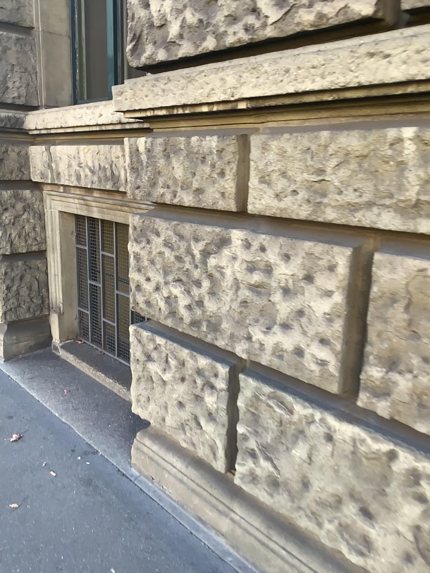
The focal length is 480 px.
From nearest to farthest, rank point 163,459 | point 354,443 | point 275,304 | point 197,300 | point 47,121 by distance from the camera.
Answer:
point 354,443, point 275,304, point 197,300, point 163,459, point 47,121

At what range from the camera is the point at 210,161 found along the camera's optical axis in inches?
65.4

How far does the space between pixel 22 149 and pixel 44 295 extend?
107 centimetres

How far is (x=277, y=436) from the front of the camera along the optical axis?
1.61 m

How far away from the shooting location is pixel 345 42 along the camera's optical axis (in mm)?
1212

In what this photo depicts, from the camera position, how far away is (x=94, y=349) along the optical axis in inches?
139

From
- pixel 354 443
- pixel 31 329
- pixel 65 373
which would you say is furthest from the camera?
pixel 31 329

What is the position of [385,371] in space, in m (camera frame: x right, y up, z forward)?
(0.46, -0.25, 1.28)

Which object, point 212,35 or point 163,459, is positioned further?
point 163,459

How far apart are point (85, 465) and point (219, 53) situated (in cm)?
194

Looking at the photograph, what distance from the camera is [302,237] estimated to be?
1.45 meters

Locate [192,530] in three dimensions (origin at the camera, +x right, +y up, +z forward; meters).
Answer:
(-0.09, -1.03, 1.95)

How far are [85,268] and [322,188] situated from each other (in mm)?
2480

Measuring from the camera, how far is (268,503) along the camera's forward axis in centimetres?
171

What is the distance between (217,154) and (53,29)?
2387 millimetres

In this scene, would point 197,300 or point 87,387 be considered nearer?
point 197,300

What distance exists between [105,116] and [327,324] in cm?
183

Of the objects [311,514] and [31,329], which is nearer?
[311,514]

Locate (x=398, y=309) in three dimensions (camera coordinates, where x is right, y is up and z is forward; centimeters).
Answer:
(47, -7, 122)

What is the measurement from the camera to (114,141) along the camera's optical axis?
8.64 ft

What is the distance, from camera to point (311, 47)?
1.30m

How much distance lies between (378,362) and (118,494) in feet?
4.67

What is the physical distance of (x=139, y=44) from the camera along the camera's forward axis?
6.01 feet
